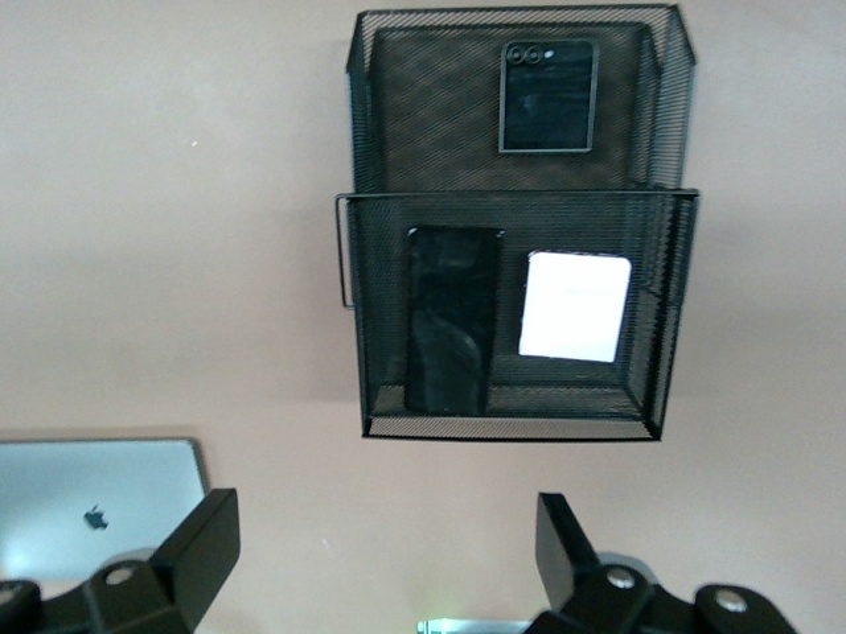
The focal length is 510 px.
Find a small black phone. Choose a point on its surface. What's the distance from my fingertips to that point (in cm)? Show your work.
Where the fingertips would meet: pixel (392, 505), depth ≈ 16.4 cm
Small black phone: pixel (547, 85), depth ≈ 39.6 cm
Forward = object depth - fingertip depth = 39.6 - 16.4 = 23.2 cm
Right of the fingertips ≈ 10.5 cm
Down from the fingertips ≈ -24.2 cm
Total distance = √(forward² + right² + down²) = √(23.2² + 10.5² + (-24.2)²) = 35.1 cm
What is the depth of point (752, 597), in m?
0.096
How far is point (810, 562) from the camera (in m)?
0.622
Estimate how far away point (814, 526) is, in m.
0.606
